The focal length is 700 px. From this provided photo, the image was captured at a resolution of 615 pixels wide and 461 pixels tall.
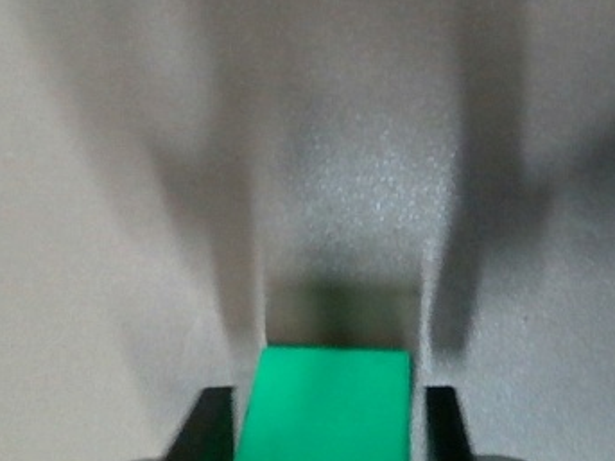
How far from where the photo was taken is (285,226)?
155 mm

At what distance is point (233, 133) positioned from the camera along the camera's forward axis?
0.144 metres

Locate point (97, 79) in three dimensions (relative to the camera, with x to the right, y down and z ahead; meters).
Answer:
(-0.042, -0.031, 0.142)

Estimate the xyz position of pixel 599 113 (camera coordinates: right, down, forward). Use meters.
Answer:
(0.057, -0.023, 0.129)

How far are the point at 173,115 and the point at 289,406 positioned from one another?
0.064 meters

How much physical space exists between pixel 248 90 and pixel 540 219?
6.7 cm

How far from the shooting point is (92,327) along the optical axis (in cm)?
18.1

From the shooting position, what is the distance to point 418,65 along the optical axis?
12.9 cm

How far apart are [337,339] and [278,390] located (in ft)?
0.082

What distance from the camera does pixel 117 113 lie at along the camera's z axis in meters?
0.146

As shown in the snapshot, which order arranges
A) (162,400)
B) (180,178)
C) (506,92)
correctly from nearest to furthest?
(506,92)
(180,178)
(162,400)

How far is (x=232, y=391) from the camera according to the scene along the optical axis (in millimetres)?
170

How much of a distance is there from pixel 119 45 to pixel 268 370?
7.5 cm

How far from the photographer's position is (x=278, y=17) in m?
0.129

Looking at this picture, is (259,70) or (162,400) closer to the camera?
(259,70)

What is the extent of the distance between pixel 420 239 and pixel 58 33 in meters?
0.085

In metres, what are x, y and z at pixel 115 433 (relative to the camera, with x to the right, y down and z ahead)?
(-0.053, 0.056, 0.203)

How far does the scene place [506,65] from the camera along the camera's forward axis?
0.126 meters

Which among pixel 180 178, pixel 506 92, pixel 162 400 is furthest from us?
pixel 162 400

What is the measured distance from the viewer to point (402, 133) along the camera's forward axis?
138mm

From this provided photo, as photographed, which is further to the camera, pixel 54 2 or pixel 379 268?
pixel 379 268

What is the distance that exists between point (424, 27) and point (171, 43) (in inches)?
1.93
